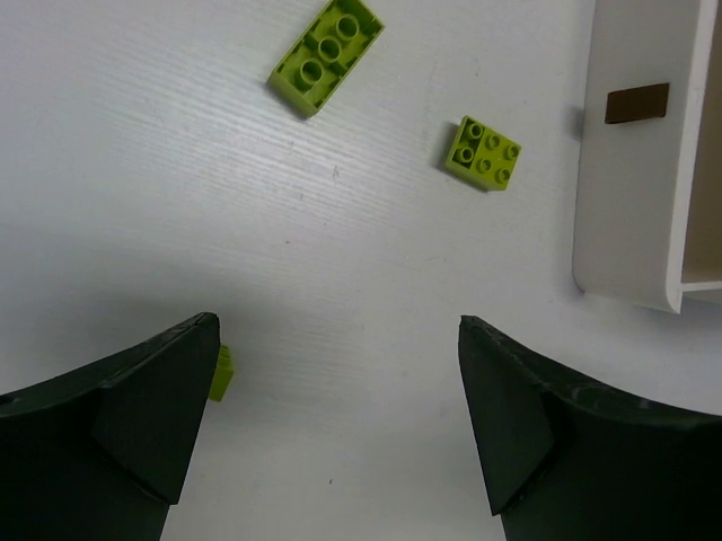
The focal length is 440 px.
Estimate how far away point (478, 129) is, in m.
0.279
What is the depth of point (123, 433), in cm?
8.9
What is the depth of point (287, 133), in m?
0.260
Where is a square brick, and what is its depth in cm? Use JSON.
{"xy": [483, 153], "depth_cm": 28.6}
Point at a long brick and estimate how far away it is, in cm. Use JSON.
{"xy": [327, 54], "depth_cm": 24.9}
